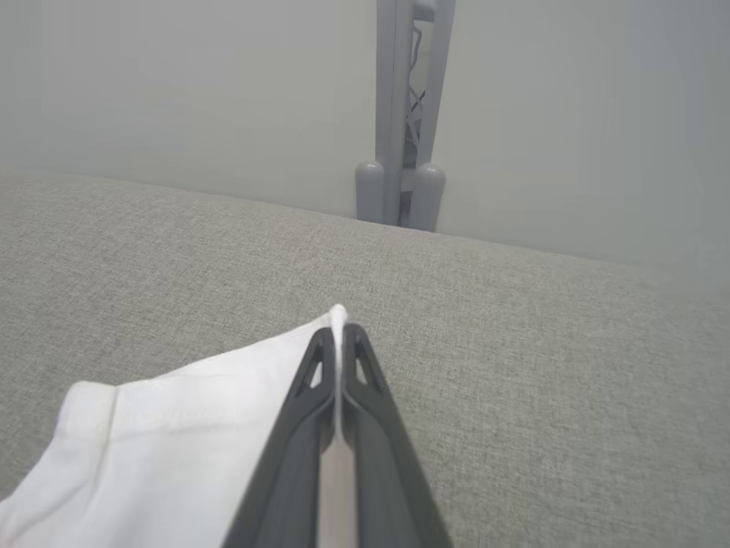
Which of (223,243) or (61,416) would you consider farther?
(223,243)

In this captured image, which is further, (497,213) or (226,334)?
(497,213)

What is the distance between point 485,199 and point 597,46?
174 millimetres

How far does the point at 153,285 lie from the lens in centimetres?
18.3

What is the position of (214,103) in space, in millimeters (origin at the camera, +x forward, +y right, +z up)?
(463, -187, 211)

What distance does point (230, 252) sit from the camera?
20.4 cm

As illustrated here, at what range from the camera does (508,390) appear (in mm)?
147

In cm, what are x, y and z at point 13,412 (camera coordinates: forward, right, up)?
(13.2, -14.1, -5.5)

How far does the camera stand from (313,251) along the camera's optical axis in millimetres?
206

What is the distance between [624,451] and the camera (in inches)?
5.20

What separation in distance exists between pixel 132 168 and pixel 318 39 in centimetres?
37.1

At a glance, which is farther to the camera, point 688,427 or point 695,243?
point 695,243

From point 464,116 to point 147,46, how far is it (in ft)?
1.219

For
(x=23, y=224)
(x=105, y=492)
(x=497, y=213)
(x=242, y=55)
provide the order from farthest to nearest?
(x=497, y=213) → (x=242, y=55) → (x=23, y=224) → (x=105, y=492)

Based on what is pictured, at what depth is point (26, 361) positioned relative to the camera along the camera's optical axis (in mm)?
148

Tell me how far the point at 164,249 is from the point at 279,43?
0.300m

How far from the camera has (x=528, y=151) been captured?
42.0cm

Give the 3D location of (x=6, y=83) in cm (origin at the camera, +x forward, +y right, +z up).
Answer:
(51.4, -52.9, 28.5)

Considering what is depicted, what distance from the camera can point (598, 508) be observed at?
119mm

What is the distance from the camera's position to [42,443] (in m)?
0.124

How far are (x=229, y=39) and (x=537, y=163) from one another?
35.6cm

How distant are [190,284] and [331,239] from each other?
3.14 inches

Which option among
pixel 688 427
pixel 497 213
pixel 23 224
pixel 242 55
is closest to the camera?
pixel 688 427
